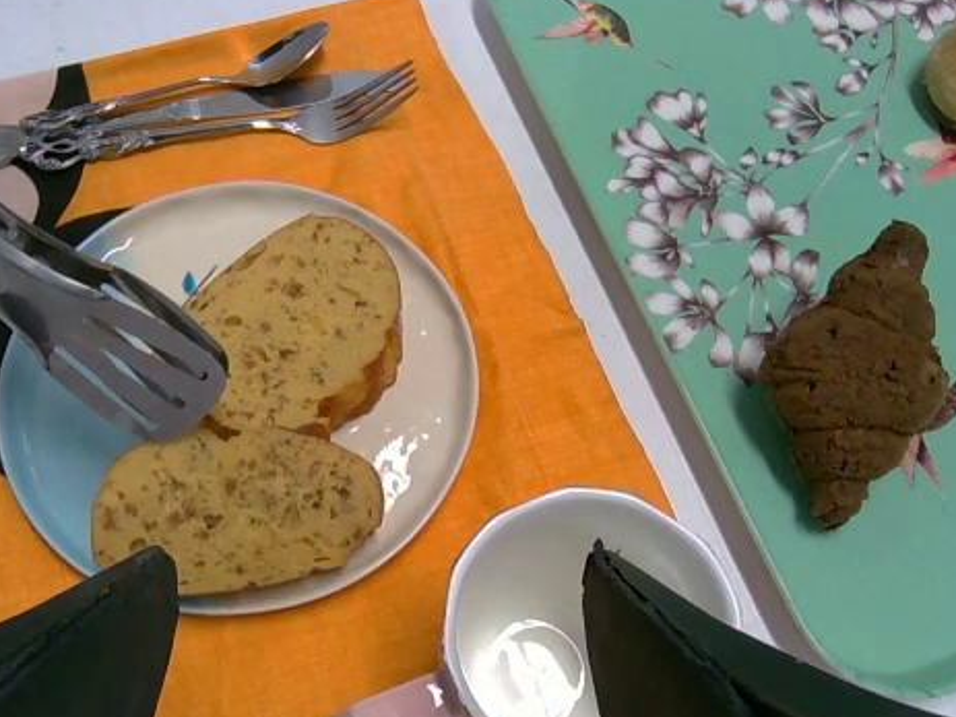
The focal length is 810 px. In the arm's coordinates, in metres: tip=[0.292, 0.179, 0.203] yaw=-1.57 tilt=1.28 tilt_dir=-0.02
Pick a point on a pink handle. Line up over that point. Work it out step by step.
Pink handle: pixel (409, 713)
Spot straight below the gripper: (374, 698)
Offset right in the picture: about 0.010 m
Offset up in the picture: about -0.016 m
Picture right, in the arm's axes = (cos(yaw), sin(yaw)) = (cos(-1.57), sin(-1.57)) = (0.001, -1.000)
Picture up, in the arm's axes = (-sin(yaw), cos(yaw)) = (1.000, 0.001)
Move = offset right * picture right + offset up * picture up = 0.010 * (0.001, -1.000) + (-0.016) * (1.000, 0.001) = (-0.016, -0.010) m
New position = tip + move = (0.292, 0.179) + (-0.016, -0.010) = (0.276, 0.169) m
Distance to move = sqrt((-0.016)^2 + (-0.010)^2) = 0.019 m
Already lined up (within 0.02 m)? 0.019 < 0.02, so yes
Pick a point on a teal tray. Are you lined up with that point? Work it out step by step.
Teal tray: pixel (740, 120)
Spot straight below the gripper: (374, 698)
Offset right in the picture: about 0.188 m
Offset up in the picture: about 0.300 m
Picture right, in the arm's axes = (cos(yaw), sin(yaw)) = (cos(-1.57), sin(-1.57)) = (0.001, -1.000)
Picture up, in the arm's axes = (-sin(yaw), cos(yaw)) = (1.000, 0.001)
Move = offset right * picture right + offset up * picture up = 0.188 * (0.001, -1.000) + 0.300 * (1.000, 0.001) = (0.300, -0.188) m
New position = tip + move = (0.292, 0.179) + (0.300, -0.188) = (0.592, -0.009) m
Distance to move = sqrt(0.300^2 + (-0.188)^2) = 0.354 m
Lined up (within 0.02 m)? 0.354 >= 0.02, so no
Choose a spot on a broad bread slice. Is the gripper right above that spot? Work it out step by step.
Broad bread slice: pixel (259, 507)
Spot straight below the gripper: (374, 698)
Offset right in the picture: about -0.045 m
Offset up in the picture: about 0.064 m
Picture right, in the arm's axes = (cos(yaw), sin(yaw)) = (cos(-1.57), sin(-1.57)) = (0.001, -1.000)
Picture up, in the arm's axes = (-sin(yaw), cos(yaw)) = (1.000, 0.001)
Move = offset right * picture right + offset up * picture up = -0.045 * (0.001, -1.000) + 0.064 * (1.000, 0.001) = (0.064, 0.045) m
New position = tip + move = (0.292, 0.179) + (0.064, 0.045) = (0.356, 0.224) m
Distance to move = sqrt(0.064^2 + 0.045^2) = 0.078 m
Lined up (within 0.02 m)? 0.078 >= 0.02, so no
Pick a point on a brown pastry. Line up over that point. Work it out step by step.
Brown pastry: pixel (855, 379)
Spot straight below the gripper: (374, 698)
Offset right in the picture: about 0.190 m
Offset up in the picture: about 0.120 m
Picture right, in the arm's axes = (cos(yaw), sin(yaw)) = (cos(-1.57), sin(-1.57)) = (0.001, -1.000)
Picture up, in the arm's axes = (-sin(yaw), cos(yaw)) = (1.000, 0.001)
Move = offset right * picture right + offset up * picture up = 0.190 * (0.001, -1.000) + 0.120 * (1.000, 0.001) = (0.120, -0.190) m
New position = tip + move = (0.292, 0.179) + (0.120, -0.190) = (0.412, -0.011) m
Distance to move = sqrt(0.120^2 + (-0.190)^2) = 0.225 m
Already lined up (within 0.02 m)? 0.225 >= 0.02, so no
